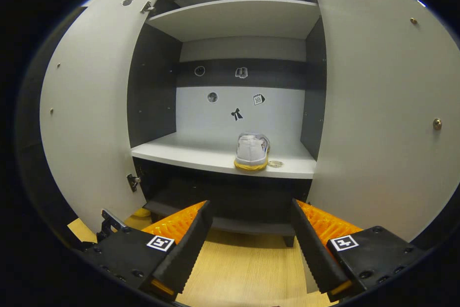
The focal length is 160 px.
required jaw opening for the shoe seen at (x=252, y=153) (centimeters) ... 6.1
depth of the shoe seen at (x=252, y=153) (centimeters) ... 30.2
